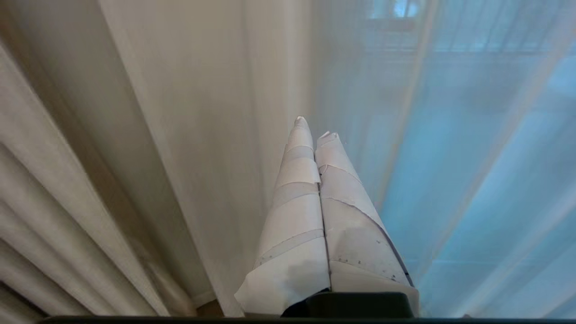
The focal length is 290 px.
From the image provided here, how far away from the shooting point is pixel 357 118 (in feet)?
1.687

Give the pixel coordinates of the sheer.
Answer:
(450, 158)

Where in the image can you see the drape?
[44, 202]
